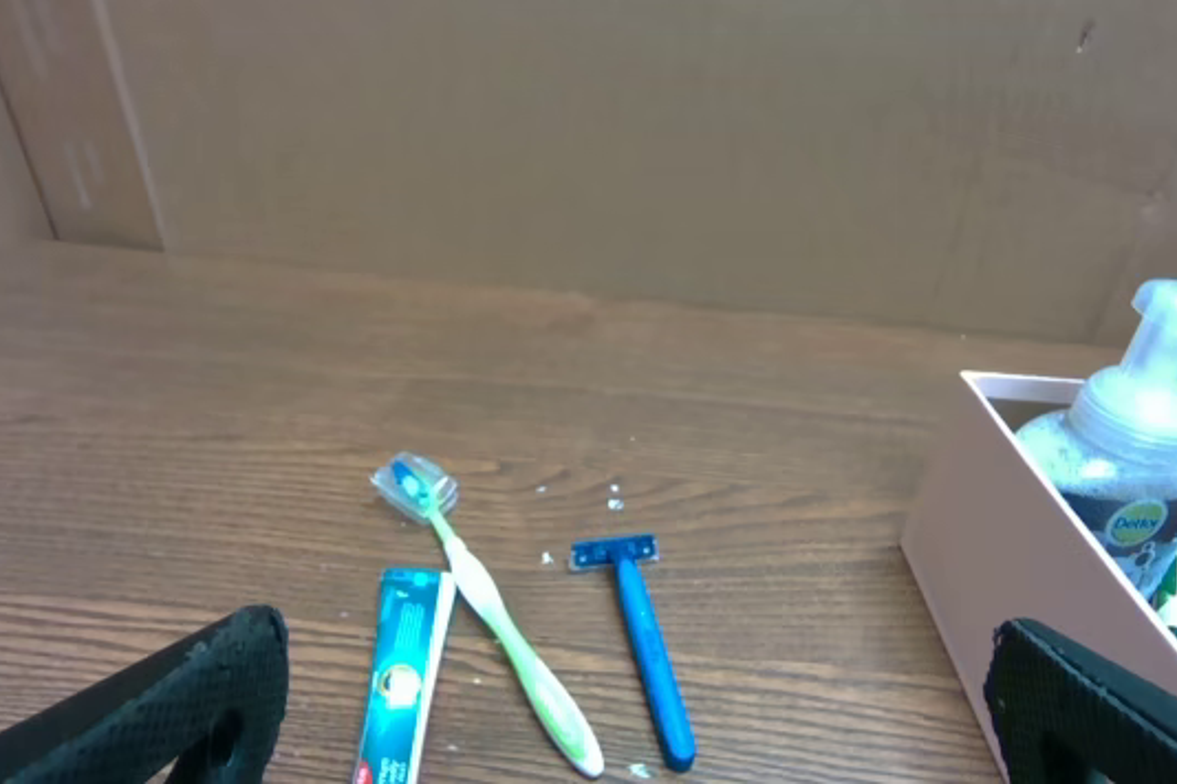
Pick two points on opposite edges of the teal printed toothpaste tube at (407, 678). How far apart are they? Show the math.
True size: about 2.2 cm
Edges: (373, 673), (432, 682)
Size in the image = sqrt((432 - 373)^2 + (682 - 673)^2) = 60 px
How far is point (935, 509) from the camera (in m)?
0.335
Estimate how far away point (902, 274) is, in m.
0.599
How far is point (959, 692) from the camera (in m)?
0.291
